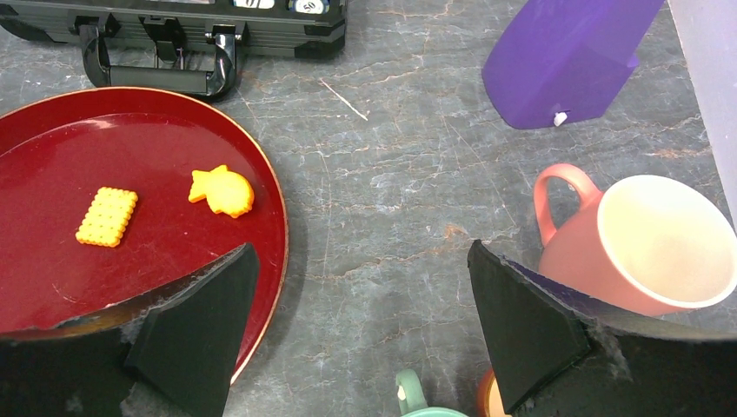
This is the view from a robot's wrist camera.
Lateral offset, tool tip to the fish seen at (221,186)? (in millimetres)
115 mm left
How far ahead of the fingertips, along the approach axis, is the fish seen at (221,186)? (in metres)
0.123 m
